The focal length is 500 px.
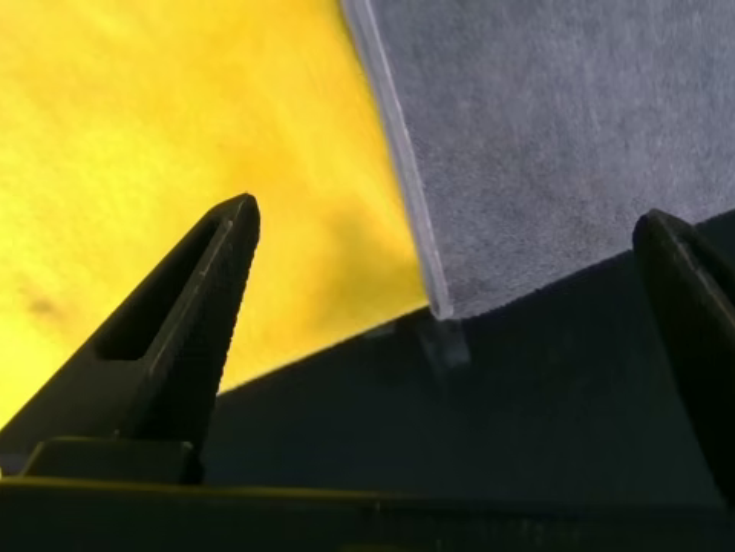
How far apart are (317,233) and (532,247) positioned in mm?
89

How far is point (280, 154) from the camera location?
0.190 metres

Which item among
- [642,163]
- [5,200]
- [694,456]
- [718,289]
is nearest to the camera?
[718,289]

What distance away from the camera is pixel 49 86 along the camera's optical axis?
177 mm

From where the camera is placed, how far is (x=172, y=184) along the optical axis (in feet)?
0.615

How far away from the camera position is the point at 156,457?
65 millimetres

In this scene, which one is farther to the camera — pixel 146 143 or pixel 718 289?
pixel 146 143

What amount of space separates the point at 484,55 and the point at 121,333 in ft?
0.528

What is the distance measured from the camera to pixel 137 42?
0.178m

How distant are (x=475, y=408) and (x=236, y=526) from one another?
7.47 inches

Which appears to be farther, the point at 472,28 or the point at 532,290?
the point at 532,290

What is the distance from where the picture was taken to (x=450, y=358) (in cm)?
22.0

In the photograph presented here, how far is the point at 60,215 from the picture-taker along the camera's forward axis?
0.605 feet

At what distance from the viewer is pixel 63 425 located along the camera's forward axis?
0.071 m

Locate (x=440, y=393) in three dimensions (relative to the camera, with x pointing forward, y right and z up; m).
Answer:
(0.223, 0.033, -0.053)

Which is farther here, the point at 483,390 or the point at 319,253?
the point at 483,390

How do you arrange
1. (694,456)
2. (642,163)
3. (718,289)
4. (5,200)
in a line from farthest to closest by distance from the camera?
(694,456)
(642,163)
(5,200)
(718,289)

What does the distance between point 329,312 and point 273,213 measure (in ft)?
0.148

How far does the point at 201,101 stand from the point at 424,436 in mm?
168

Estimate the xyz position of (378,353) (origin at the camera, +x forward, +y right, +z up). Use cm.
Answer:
(21.5, 0.5, -3.3)

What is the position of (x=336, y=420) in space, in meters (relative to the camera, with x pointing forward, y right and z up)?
(0.217, -0.013, -0.063)

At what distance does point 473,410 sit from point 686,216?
0.132m

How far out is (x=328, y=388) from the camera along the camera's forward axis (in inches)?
8.41
